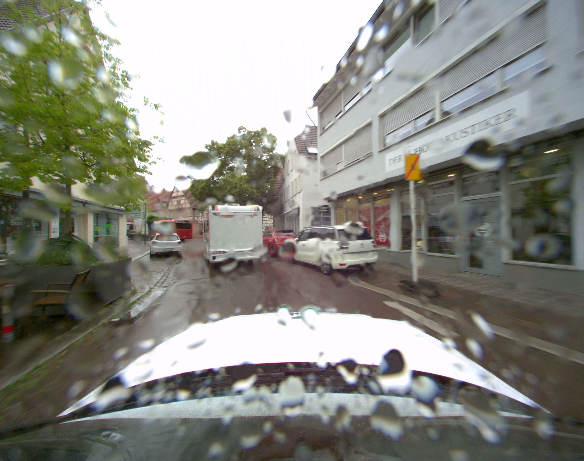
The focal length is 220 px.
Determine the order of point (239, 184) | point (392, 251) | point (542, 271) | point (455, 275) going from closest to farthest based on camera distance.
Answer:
1. point (542, 271)
2. point (455, 275)
3. point (392, 251)
4. point (239, 184)

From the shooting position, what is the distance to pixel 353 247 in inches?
270

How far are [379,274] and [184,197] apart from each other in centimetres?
4229

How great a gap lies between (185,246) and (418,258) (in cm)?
1242

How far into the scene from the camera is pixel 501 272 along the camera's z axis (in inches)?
226

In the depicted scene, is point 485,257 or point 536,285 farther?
point 485,257

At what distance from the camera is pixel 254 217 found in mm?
9267

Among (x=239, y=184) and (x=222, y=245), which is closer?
(x=222, y=245)

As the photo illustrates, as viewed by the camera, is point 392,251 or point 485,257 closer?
point 485,257

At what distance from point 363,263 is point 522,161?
527cm

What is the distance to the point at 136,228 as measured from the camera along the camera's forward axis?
32.3 m

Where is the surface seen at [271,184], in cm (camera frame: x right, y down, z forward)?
(-261, -468, 2307)

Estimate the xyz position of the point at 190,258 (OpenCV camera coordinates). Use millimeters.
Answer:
(-6183, 1709, 12783)

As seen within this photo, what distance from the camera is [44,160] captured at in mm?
3708

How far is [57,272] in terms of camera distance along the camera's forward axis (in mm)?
3827

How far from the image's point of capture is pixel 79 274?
13.1 ft

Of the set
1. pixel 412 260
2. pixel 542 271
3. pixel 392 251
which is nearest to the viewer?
pixel 542 271

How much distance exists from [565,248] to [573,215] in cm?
70

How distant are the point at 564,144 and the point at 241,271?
976cm

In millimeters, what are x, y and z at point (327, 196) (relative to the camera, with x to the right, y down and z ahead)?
(1802, -1850, 12490)

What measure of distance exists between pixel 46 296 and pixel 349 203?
1154cm

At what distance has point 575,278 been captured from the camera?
4.57 m

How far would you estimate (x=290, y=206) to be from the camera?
22151 millimetres
